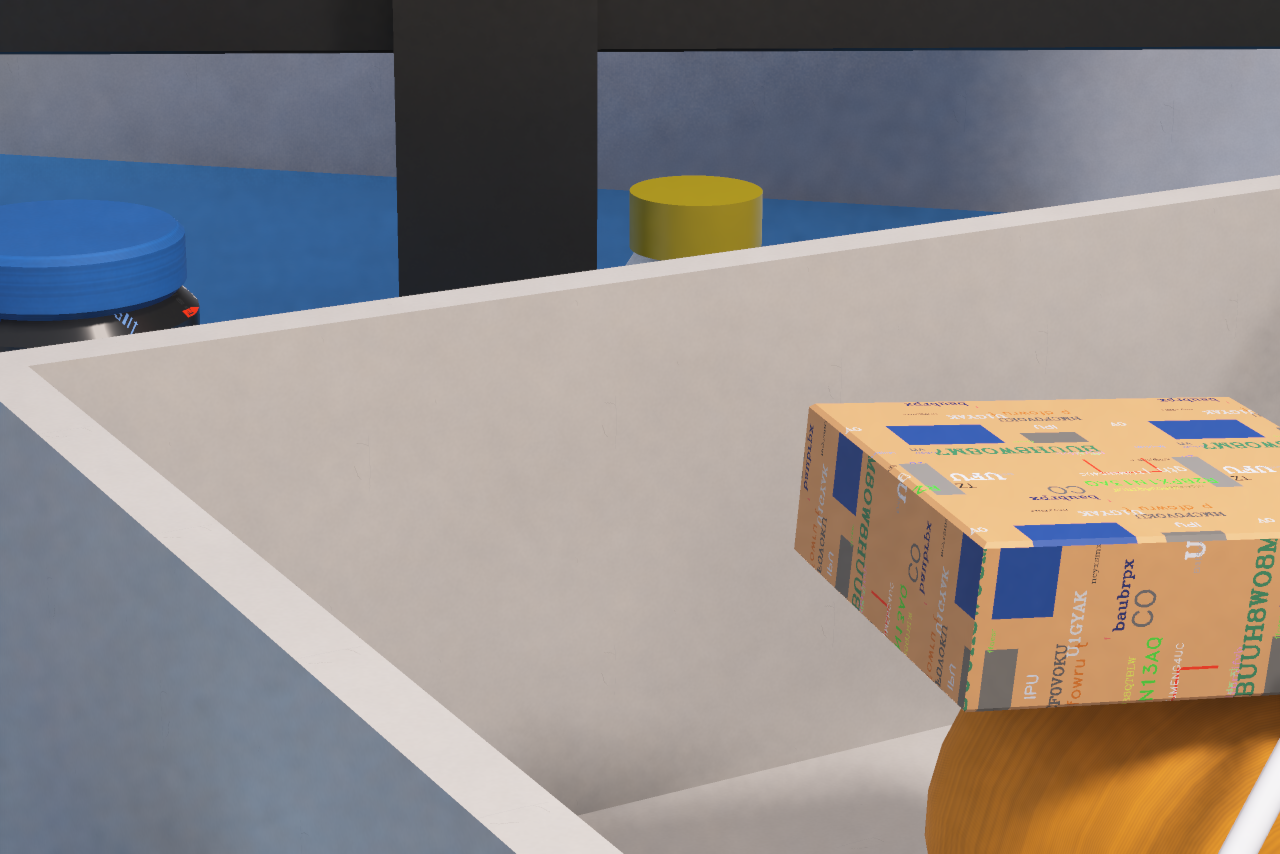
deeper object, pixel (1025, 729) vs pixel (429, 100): Pixel (429, 100).
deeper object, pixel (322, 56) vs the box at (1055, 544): Pixel (322, 56).
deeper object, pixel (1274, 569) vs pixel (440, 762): Pixel (1274, 569).
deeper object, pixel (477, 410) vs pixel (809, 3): Pixel (809, 3).
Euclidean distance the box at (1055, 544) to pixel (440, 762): 125 mm.
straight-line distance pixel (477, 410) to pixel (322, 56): 648 mm.
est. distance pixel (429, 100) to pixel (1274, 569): 366 mm.
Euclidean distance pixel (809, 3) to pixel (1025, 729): 349 mm.
